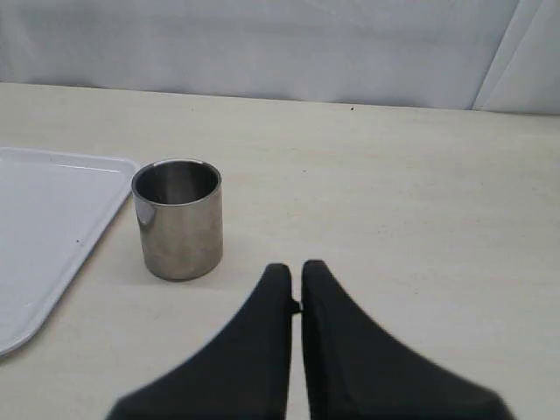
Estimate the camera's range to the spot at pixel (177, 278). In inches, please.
14.4 in

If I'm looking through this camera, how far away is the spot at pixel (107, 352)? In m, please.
0.306 m

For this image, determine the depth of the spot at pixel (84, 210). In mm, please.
434 mm

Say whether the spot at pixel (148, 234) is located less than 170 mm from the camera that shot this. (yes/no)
No

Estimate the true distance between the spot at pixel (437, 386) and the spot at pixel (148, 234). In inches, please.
12.2 in

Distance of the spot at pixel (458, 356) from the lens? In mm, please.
322 mm

